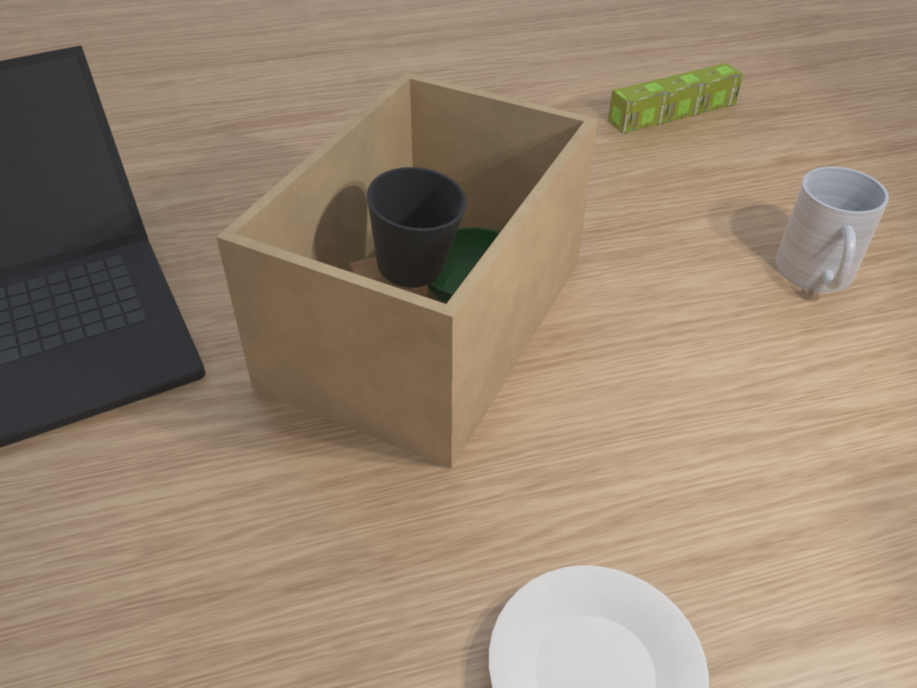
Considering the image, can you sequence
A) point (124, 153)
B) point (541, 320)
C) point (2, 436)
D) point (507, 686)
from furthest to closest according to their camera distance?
point (124, 153) → point (541, 320) → point (2, 436) → point (507, 686)

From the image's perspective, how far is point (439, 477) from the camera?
0.69 metres

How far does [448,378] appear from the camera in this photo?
0.62 meters

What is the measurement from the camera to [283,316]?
26.15 inches

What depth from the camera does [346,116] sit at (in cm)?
110.4

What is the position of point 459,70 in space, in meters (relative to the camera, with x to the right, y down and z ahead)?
(0.002, -0.390, 1.200)

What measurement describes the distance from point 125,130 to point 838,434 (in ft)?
2.96

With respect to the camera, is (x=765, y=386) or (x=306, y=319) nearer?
(x=306, y=319)

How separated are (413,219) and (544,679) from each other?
41.9 centimetres

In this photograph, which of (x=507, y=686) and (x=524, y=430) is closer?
(x=507, y=686)

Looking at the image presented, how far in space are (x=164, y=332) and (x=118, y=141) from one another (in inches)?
15.27

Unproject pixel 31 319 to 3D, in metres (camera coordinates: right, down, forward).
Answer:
(-0.406, -0.024, 0.800)

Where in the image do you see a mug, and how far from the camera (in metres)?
(831,228), 0.809 metres

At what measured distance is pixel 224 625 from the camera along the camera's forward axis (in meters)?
0.59

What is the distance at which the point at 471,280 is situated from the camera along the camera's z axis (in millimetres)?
604

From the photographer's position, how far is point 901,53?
125.2cm

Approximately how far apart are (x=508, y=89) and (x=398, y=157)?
1.220 ft

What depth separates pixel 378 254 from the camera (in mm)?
750
